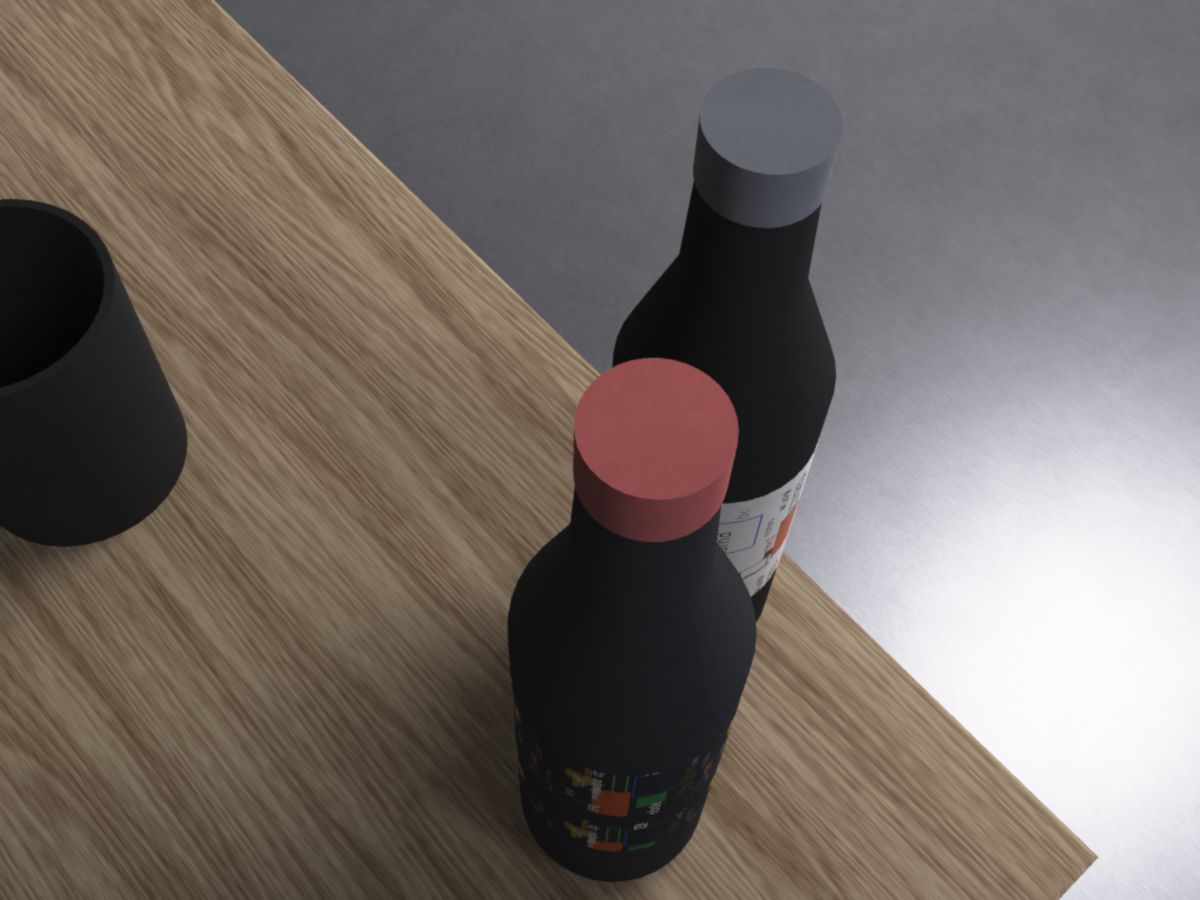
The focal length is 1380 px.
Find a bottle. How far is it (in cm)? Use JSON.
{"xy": [632, 628], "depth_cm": 29.1}
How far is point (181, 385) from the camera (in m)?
0.524
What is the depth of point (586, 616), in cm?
29.4
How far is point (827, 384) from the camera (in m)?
0.360
